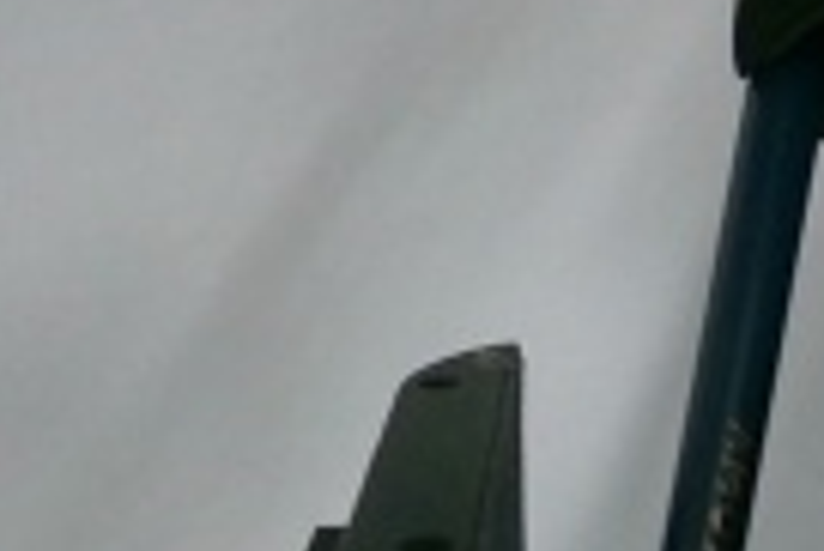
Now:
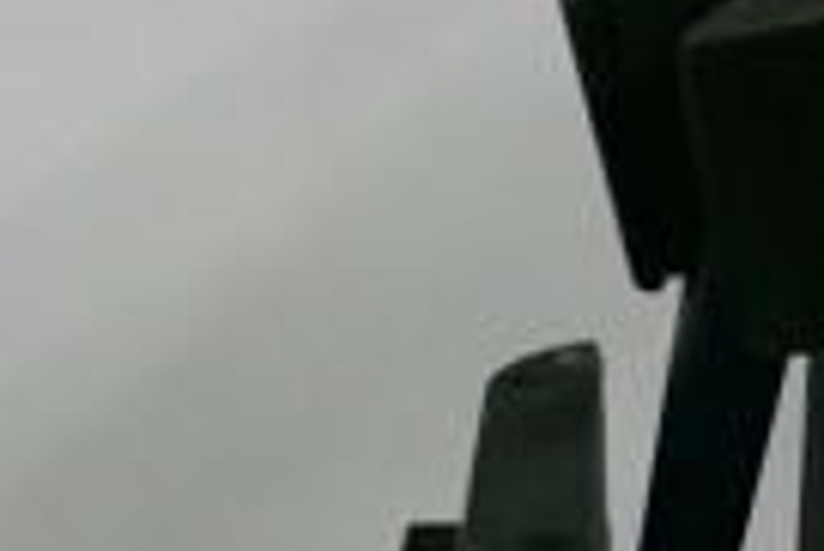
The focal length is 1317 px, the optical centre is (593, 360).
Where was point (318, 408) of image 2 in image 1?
out of view
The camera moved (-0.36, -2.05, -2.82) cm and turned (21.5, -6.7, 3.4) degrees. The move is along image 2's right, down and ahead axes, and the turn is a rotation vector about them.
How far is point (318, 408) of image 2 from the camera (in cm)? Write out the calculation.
In image 1: out of view, so can't triangulate
Estimated depth ≈ 27.4 cm
